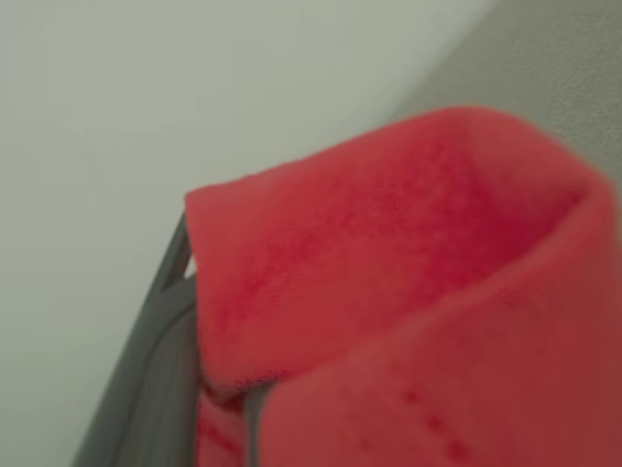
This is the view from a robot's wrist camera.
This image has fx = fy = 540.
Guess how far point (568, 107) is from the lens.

32.0 cm

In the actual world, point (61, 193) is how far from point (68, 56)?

10.2 cm

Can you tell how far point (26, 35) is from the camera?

33.0 cm

